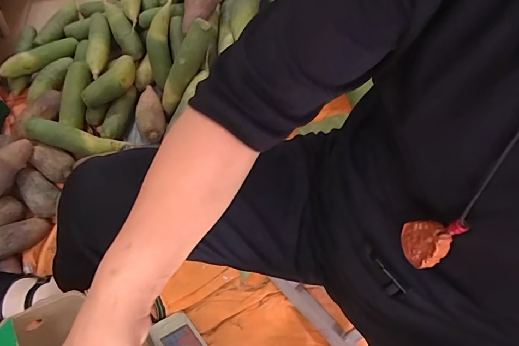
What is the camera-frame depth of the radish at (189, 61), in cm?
85.4
